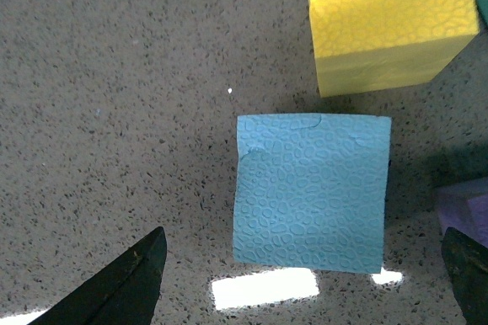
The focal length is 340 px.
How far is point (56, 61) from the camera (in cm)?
21.1
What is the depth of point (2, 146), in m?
0.214
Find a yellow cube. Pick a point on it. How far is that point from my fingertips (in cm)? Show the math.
Where the fingertips would meet: pixel (296, 236), depth ≈ 10.0 cm
Yellow cube: pixel (392, 17), depth ≈ 11.5 cm
Forward = object depth − fingertip depth = 11.5 − 10.0 = 1.5 cm
Right of the fingertips ≈ 3.4 cm
Down from the fingertips ≈ -7.2 cm
Total distance = √(forward² + right² + down²) = √(1.5² + 3.4² + (-7.2)²) = 8.1 cm
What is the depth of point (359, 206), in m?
0.119
